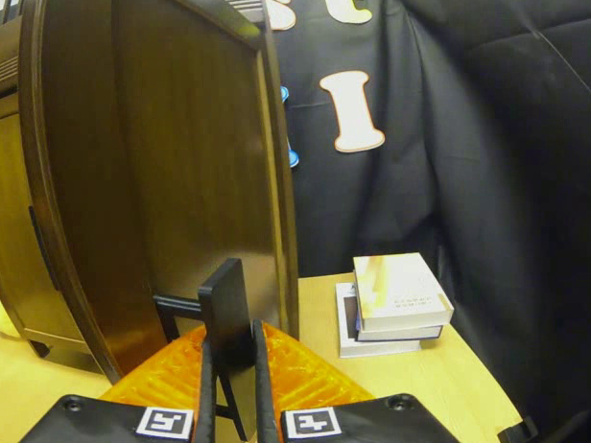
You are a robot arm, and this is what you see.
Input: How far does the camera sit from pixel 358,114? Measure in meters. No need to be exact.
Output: Somewhere near 1.05 m.
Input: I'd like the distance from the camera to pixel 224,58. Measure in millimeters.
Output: It's 207 mm away.
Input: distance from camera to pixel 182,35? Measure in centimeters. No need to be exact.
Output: I'd say 15 cm.
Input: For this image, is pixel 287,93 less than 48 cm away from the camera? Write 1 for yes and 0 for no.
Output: 0
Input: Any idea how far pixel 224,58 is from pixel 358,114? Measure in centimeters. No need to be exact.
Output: Somewhere around 94 cm.
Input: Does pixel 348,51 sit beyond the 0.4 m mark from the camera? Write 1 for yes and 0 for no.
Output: 1
